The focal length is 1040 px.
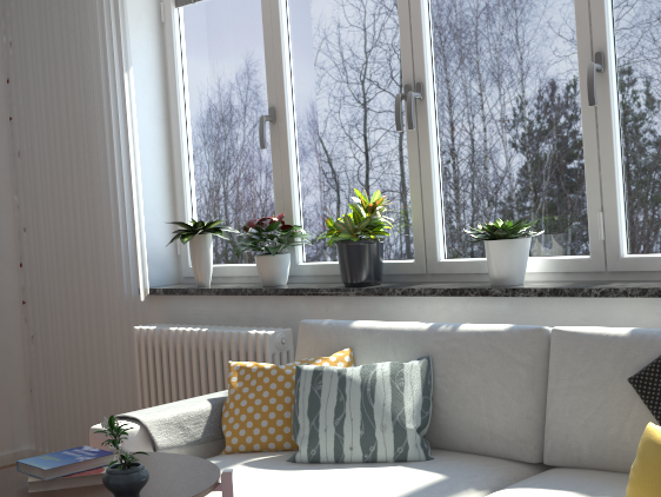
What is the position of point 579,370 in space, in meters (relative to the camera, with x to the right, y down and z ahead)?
(0.71, 0.35, 3.02)

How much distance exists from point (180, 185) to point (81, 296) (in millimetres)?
743

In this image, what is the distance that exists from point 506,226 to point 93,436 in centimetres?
155

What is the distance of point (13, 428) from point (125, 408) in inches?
39.3

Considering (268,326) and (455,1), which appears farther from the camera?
(268,326)

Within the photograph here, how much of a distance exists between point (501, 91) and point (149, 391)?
2.07m

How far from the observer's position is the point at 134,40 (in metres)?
4.94

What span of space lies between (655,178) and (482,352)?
33.7 inches

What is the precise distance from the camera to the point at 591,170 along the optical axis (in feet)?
11.8

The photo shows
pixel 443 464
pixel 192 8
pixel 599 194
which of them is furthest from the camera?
pixel 192 8

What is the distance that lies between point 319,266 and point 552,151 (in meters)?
1.20

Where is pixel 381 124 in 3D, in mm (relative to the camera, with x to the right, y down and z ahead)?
(208, -505, 4238)

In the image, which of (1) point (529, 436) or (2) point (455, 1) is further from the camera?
(2) point (455, 1)

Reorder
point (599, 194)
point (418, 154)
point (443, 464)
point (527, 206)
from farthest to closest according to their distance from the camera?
point (418, 154) > point (527, 206) > point (599, 194) > point (443, 464)

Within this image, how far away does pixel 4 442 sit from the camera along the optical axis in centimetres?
559

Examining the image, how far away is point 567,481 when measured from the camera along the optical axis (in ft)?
9.34

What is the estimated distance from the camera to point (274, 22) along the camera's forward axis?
4.55 meters

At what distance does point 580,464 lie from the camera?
2997 mm

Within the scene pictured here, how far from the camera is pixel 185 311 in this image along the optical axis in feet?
15.6

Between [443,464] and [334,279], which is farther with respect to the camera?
[334,279]

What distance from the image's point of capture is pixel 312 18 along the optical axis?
445cm

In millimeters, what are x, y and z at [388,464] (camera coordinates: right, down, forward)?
(174, 644, 3135)

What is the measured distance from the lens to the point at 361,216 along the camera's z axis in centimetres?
408
